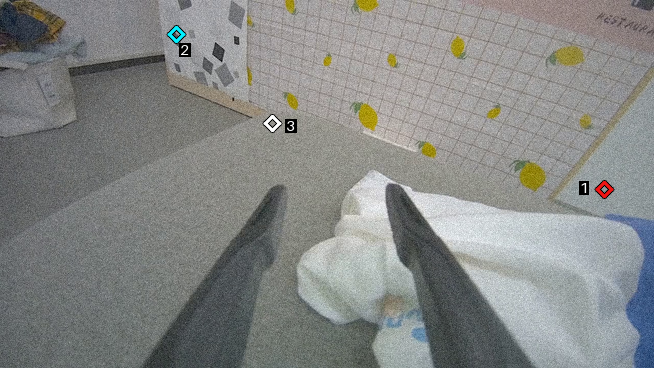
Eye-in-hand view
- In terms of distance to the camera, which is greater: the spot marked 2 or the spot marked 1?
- The spot marked 2
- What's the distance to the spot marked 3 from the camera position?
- Roughly 452 mm
